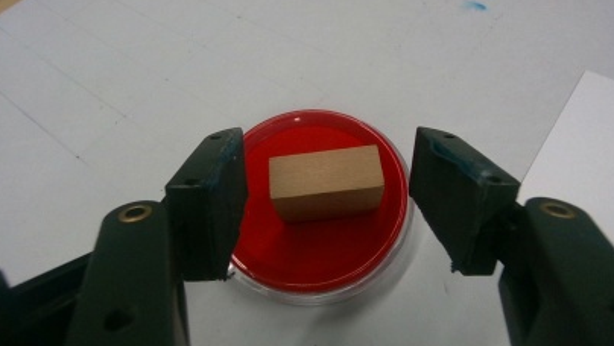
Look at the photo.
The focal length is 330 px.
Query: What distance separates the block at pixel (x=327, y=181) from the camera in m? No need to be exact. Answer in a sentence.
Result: The distance between the lens and the block at pixel (x=327, y=181) is 0.10 meters.
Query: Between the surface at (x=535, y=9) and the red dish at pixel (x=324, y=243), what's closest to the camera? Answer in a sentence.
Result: Measured from the camera, the closer of the surface at (x=535, y=9) and the red dish at pixel (x=324, y=243) is the red dish at pixel (x=324, y=243).
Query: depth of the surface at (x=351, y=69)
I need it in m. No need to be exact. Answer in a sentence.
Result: The surface at (x=351, y=69) lies at roughly 0.17 meters from the camera.
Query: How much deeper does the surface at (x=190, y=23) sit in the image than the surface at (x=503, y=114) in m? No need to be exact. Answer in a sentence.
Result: The camera's distance to the surface at (x=190, y=23) is greater than its distance to the surface at (x=503, y=114) by 0.06 meters.
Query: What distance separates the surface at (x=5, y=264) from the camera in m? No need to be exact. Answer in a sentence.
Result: The camera sees the surface at (x=5, y=264) at a depth of 0.14 meters.
